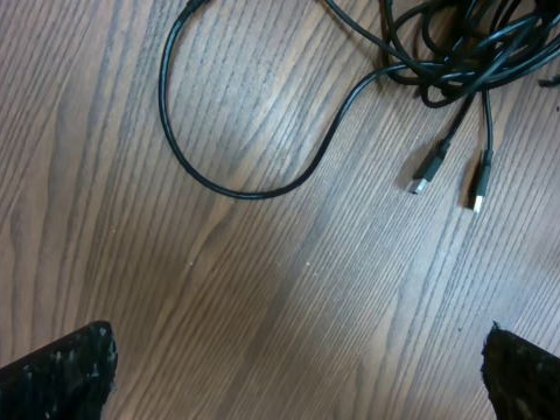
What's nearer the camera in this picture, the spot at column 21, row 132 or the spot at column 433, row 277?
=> The spot at column 21, row 132.
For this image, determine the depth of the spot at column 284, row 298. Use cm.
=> Around 29.8 cm.
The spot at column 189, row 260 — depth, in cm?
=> Around 28.5 cm.
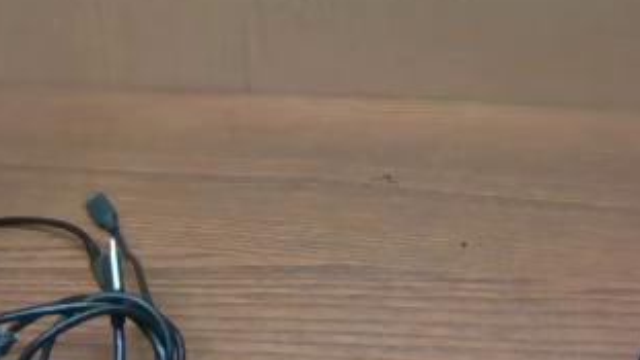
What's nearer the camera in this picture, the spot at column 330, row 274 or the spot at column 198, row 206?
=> The spot at column 330, row 274.
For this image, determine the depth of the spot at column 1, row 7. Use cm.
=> Around 64.7 cm.
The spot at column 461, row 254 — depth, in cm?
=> Around 41.7 cm.
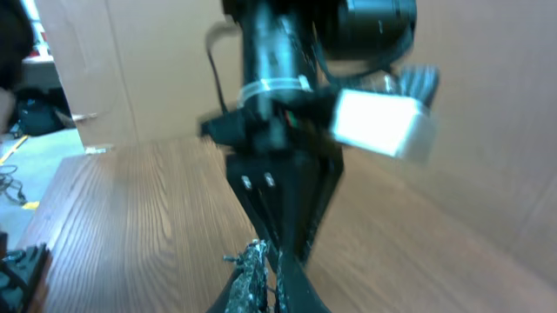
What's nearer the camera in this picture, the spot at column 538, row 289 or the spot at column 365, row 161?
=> The spot at column 538, row 289.
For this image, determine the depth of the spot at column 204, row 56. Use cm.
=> Around 83.5 cm.
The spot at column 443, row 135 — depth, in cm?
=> Around 56.8 cm.
